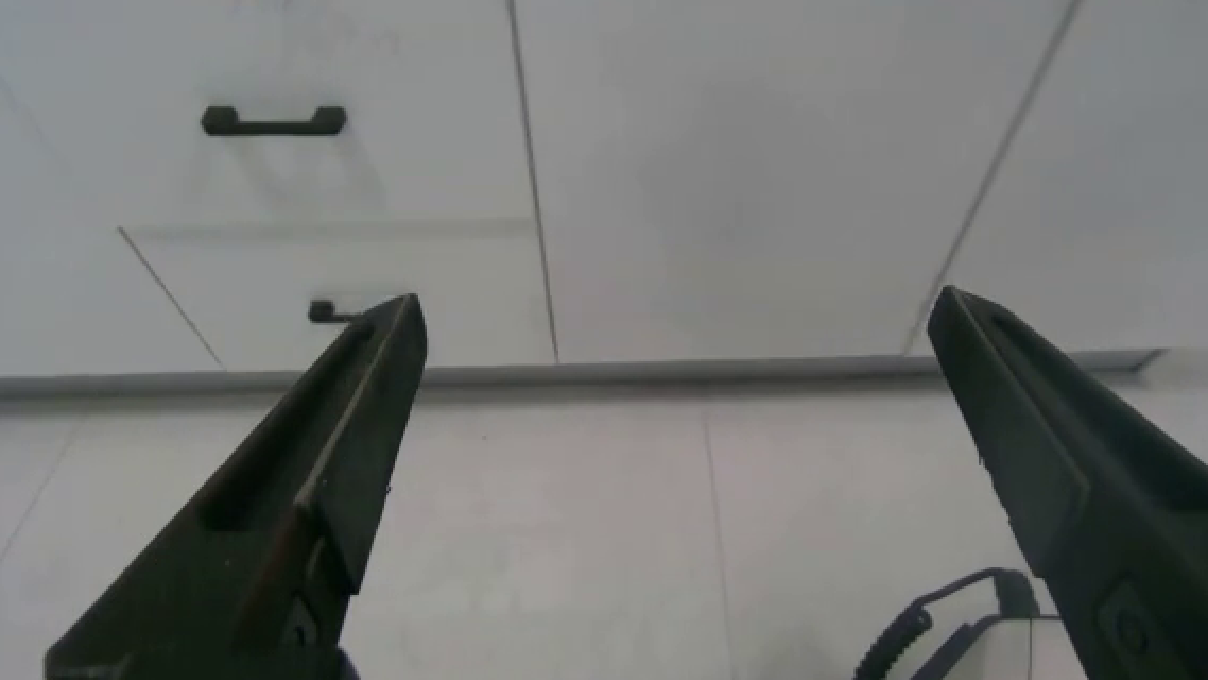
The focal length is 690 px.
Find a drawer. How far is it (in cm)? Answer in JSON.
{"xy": [126, 43], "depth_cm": 47.7}
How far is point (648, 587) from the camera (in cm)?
73.5
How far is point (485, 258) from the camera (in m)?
0.650
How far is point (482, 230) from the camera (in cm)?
62.5
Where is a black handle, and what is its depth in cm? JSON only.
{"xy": [219, 122], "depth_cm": 50.8}
